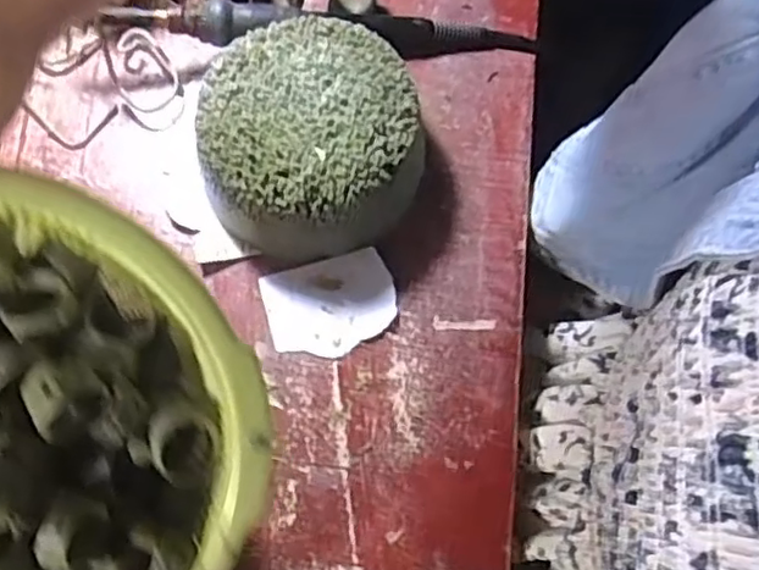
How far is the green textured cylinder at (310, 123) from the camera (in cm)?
35.5
